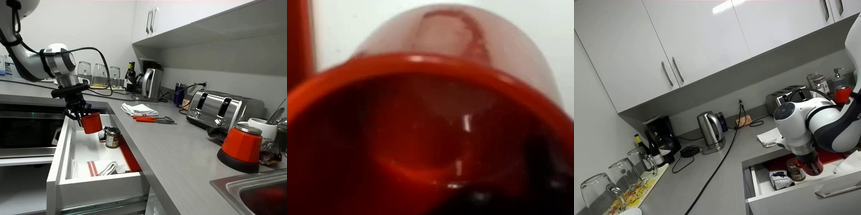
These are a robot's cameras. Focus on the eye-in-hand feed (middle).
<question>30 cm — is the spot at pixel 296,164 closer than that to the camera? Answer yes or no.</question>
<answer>yes</answer>
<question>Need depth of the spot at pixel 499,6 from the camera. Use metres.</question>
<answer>about 0.284 m</answer>
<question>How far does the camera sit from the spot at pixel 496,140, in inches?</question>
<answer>about 8.0 in</answer>
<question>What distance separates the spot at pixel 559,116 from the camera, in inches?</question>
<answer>about 4.7 in</answer>
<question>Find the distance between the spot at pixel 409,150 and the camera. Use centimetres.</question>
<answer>about 20.6 cm</answer>
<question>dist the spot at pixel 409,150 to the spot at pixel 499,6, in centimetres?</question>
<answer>about 11.6 cm</answer>
